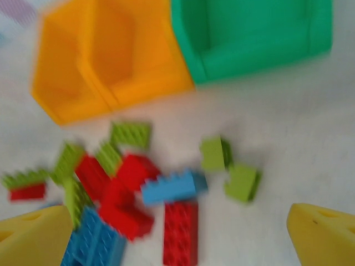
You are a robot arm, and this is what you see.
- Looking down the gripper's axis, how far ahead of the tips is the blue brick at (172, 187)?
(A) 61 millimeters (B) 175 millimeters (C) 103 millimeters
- (C)
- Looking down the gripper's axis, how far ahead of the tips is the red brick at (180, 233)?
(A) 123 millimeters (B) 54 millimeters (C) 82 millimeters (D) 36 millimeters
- (C)
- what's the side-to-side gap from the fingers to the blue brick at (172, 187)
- 4 millimeters to the left
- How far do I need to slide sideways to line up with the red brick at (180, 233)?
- 4 millimeters to the right
